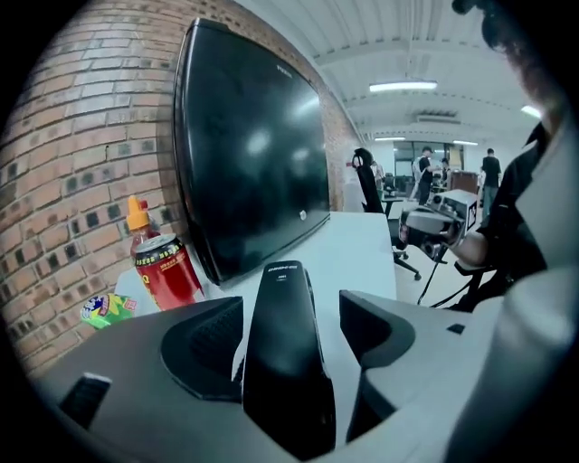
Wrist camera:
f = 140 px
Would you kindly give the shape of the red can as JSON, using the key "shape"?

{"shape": "cylindrical"}

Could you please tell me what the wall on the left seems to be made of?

Brick

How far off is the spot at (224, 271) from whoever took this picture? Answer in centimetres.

18.5 cm

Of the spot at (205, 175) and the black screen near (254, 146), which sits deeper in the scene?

the black screen near (254, 146)

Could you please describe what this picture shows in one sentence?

A gripper is positioned around a dark, elongated object above a white table, with a large dark screen, a red can, an orange-capped bottle and a small green packet nearby, and people in a bright room in the background.

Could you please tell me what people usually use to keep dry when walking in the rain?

An umbrella or a raincoat

